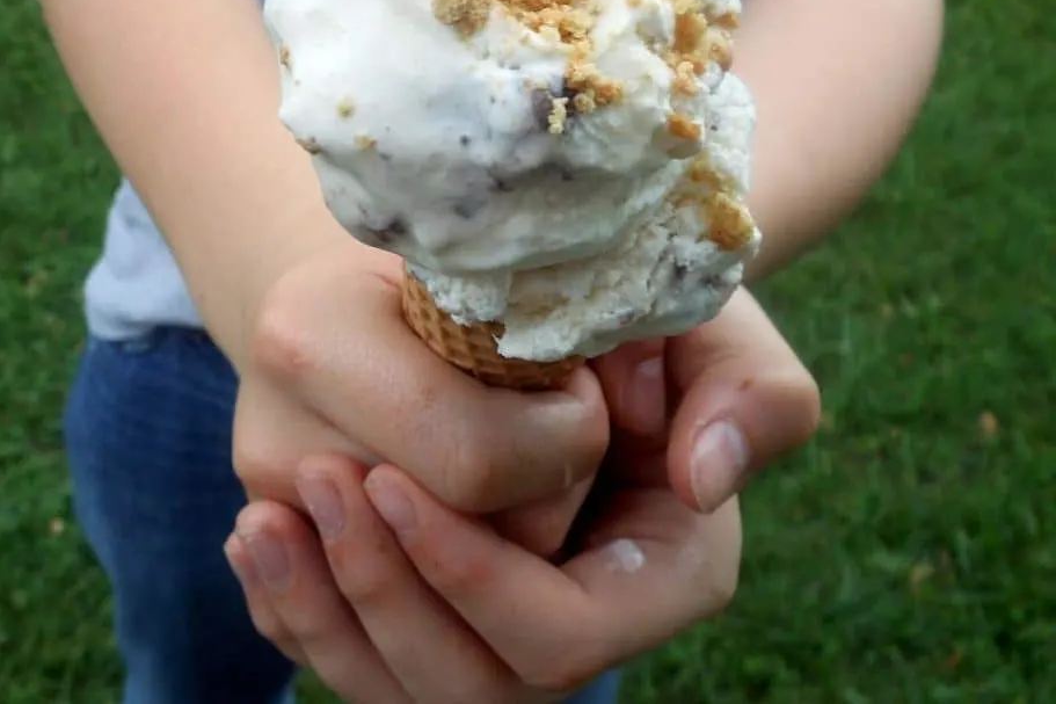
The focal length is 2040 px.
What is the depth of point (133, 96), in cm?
47.9
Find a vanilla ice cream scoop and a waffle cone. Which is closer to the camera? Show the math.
Vanilla ice cream scoop: pixel (525, 79), depth: about 34.3 cm
Waffle cone: pixel (474, 346), depth: about 41.2 cm
Compare the depths: 34.3 < 41.2
Closer: vanilla ice cream scoop
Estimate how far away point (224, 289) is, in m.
0.464
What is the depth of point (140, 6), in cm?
47.9
